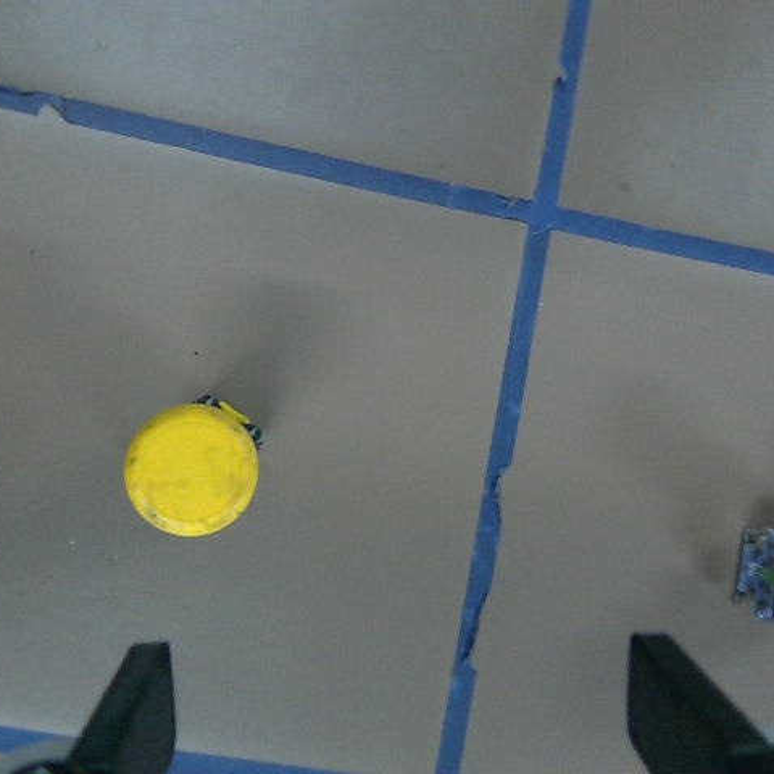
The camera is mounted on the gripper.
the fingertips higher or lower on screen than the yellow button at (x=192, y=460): Lower.
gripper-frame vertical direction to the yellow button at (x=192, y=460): Up.
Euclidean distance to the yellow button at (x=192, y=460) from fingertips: 0.084 meters.
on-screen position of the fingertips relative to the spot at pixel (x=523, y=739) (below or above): Above.
